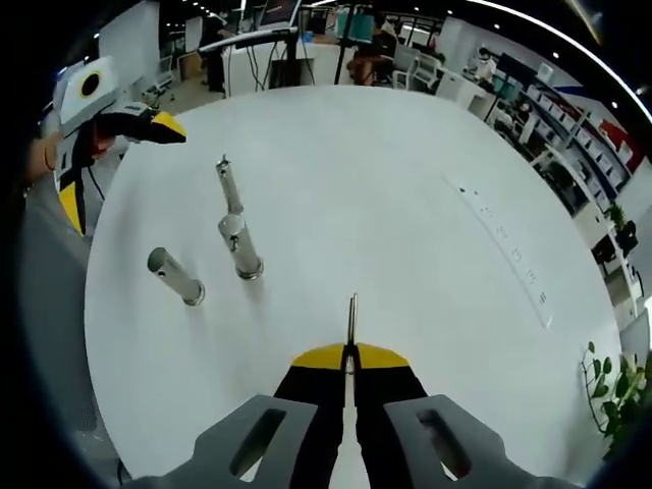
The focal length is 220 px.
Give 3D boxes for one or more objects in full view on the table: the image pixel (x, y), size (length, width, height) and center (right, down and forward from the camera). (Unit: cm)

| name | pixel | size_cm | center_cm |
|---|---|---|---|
| silver metal cylinder | [160, 262] | [2.1, 1.8, 6.5] | [-11.9, 2.8, 14.2] |
| silver metal cylinder | [233, 229] | [2.2, 2.0, 6.5] | [-6.5, 0.6, 16.2] |

